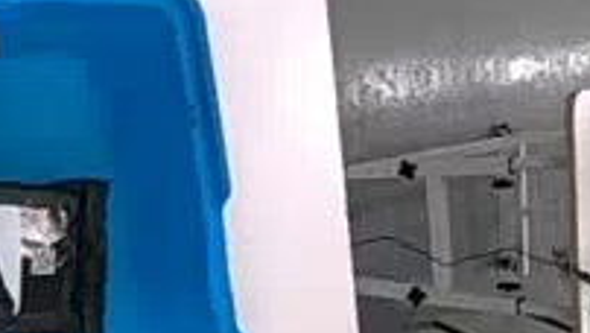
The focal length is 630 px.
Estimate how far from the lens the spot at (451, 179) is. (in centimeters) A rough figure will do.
213
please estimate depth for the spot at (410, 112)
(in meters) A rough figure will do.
1.98
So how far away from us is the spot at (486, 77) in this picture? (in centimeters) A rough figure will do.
231
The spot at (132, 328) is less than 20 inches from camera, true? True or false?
true
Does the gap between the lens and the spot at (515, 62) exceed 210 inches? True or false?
false
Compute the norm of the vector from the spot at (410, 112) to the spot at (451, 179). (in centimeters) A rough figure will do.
30
